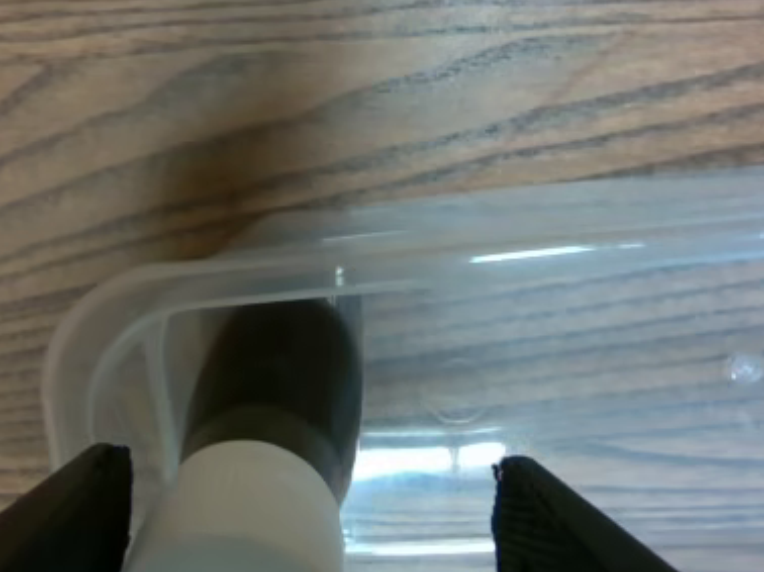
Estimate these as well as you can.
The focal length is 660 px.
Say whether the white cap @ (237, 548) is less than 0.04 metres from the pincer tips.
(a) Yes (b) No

(a)

